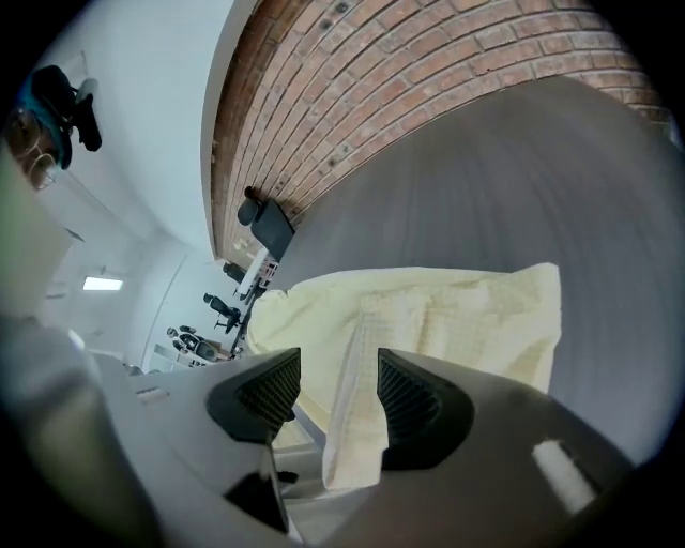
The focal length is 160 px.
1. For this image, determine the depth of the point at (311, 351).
Approx. 26.4 cm.
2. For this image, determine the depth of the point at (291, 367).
Approx. 8.6 cm.
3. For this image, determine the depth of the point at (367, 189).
Approx. 43.3 cm.
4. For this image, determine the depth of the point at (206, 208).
Approx. 113.4 cm.
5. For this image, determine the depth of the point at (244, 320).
Approx. 350.2 cm.
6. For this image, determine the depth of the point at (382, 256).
Approx. 25.9 cm.
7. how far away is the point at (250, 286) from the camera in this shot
Approx. 122.6 cm.
